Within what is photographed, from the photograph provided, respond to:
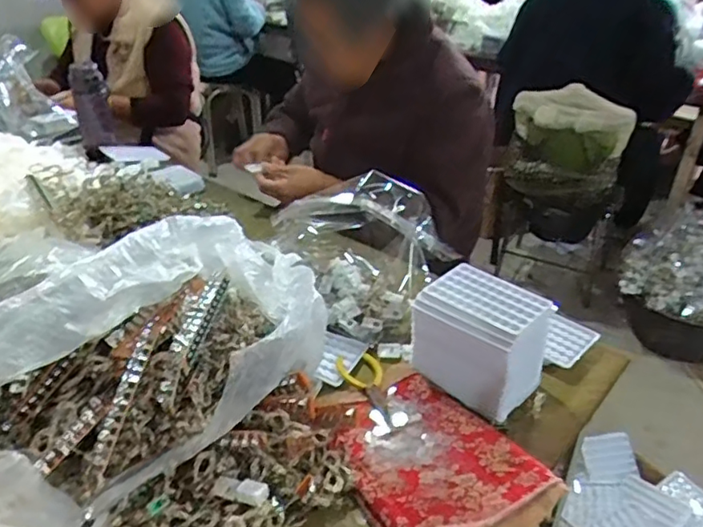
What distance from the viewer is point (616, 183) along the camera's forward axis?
167.5 centimetres

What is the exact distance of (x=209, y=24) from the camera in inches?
102.27

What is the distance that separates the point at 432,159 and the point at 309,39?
1.090 feet

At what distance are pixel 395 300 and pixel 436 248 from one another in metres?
0.098

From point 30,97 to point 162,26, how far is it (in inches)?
19.87

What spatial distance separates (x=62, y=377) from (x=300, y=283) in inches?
9.60

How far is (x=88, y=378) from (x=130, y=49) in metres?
1.278

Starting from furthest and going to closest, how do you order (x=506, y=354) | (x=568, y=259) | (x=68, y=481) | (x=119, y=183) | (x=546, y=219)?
(x=568, y=259)
(x=546, y=219)
(x=119, y=183)
(x=506, y=354)
(x=68, y=481)

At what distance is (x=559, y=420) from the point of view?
631 mm

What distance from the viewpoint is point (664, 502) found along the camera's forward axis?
98.9 cm

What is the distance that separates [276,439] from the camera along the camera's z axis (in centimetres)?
56.3

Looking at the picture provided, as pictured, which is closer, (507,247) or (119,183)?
(119,183)

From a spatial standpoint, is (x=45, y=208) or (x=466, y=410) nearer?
(x=466, y=410)

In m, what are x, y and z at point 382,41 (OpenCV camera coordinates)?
(0.050, -0.356, 0.929)

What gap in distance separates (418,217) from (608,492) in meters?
0.610

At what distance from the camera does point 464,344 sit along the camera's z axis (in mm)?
624

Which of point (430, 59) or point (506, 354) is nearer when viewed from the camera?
point (506, 354)

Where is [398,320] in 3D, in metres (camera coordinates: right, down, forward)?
(0.063, 0.076, 0.767)

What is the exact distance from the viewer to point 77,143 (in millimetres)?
1342

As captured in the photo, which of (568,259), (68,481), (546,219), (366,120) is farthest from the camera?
(568,259)

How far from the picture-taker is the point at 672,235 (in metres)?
1.644

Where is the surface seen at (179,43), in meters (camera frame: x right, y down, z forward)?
(-0.465, -0.597, 1.576)

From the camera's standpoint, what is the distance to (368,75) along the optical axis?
1.014 meters
